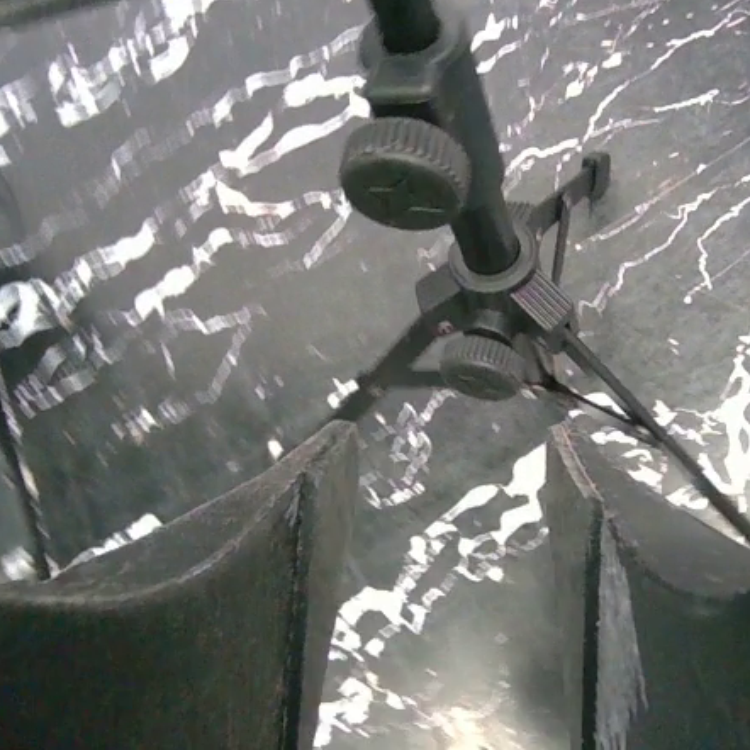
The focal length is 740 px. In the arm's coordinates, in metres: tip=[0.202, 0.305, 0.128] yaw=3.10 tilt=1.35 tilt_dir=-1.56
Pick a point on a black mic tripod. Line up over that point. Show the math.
Black mic tripod: pixel (423, 165)
Where the gripper would land: (538, 548)
Error right in the image ~ 0.010 m (measured parallel to the ground, though from here the point appears left of the landing spot)
Error up in the image ~ 0.026 m
Image right, in the arm's axes = (cos(yaw), sin(yaw)) = (cos(3.10), sin(3.10)) = (-0.999, 0.042)
Image up, in the arm's axes = (-sin(yaw), cos(yaw)) = (-0.042, -0.999)
Move = error right * image right + error up * image up = 0.010 * (-0.999, 0.042) + 0.026 * (-0.042, -0.999) = (-0.011, -0.026) m
Target = tip + move = (0.202, 0.305) + (-0.011, -0.026) = (0.191, 0.279) m
Length of the move = sqrt((-0.011)**2 + (-0.026)**2) = 0.028 m
Lined up before moving (within 0.02 m)? 0.028 >= 0.02, so no
